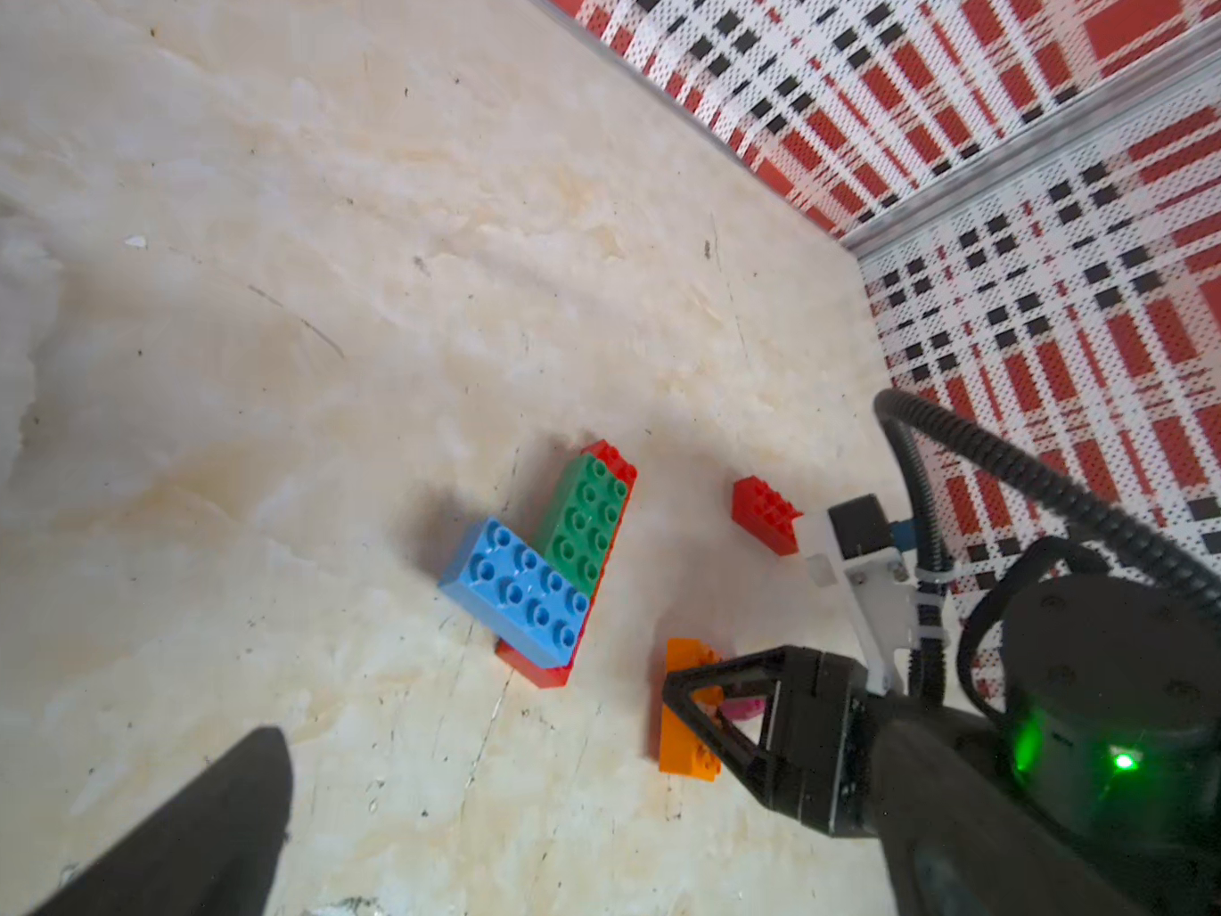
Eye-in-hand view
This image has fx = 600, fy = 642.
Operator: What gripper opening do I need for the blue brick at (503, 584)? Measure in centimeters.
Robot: about 3.5 centimeters
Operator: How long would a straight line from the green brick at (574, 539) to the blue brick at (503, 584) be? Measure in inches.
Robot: about 1.9 inches
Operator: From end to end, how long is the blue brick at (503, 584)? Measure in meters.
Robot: about 0.066 meters
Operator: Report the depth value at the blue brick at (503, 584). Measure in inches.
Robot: about 9.9 inches
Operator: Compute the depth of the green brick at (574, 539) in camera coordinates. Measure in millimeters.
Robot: about 288 millimeters
